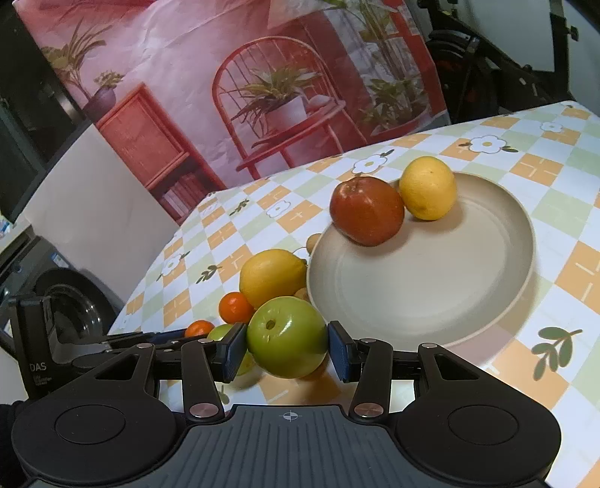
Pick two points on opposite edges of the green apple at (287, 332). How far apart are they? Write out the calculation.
Real size ≈ 4.1 cm
Edges: (287, 296), (287, 378)
Size in the image = 378 - 296 = 82 px
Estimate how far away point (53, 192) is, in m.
0.91
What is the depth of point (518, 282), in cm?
13.4
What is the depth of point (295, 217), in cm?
37.9
